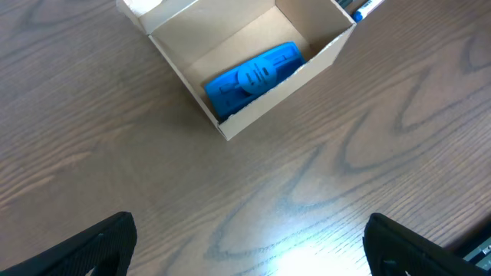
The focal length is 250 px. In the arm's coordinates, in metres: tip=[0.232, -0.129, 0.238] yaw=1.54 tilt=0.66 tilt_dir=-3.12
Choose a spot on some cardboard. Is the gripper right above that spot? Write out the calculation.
Cardboard: pixel (209, 34)
Spot straight below the gripper: (252, 200)
Error right in the picture ≈ -0.062 m
Error up in the picture ≈ 0.227 m
Picture right, in the arm's axes = (cos(yaw), sin(yaw)) = (cos(1.54), sin(1.54)) = (0.031, 1.000)
Picture up, in the arm's axes = (-sin(yaw), cos(yaw)) = (-1.000, 0.031)
Move = error right × picture right + error up × picture up = -0.062 × (0.031, 1.000) + 0.227 × (-1.000, 0.031) = (-0.229, -0.055) m
New position = tip + move = (0.232, -0.129) + (-0.229, -0.055) = (0.003, -0.184) m
Length of the move = √((-0.229)² + (-0.055)²) = 0.236 m
Lined up (within 0.02 m)? 0.236 ≥ 0.02, so no
